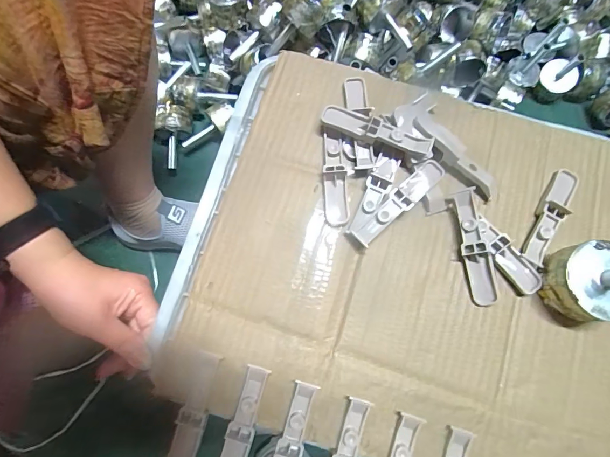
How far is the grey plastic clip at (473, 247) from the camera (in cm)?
31.7
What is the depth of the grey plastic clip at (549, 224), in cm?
32.8
